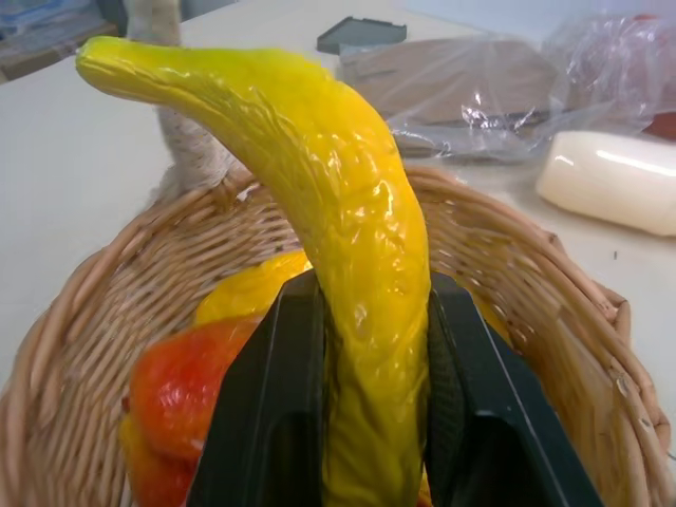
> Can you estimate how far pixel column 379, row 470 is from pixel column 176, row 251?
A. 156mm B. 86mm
A
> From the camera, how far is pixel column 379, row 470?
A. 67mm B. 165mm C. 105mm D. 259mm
A
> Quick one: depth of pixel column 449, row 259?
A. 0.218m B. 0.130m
A
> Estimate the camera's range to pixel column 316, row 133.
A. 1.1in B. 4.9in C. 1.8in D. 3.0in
D
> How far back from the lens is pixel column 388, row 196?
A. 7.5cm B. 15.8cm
A
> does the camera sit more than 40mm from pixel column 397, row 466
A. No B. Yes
B
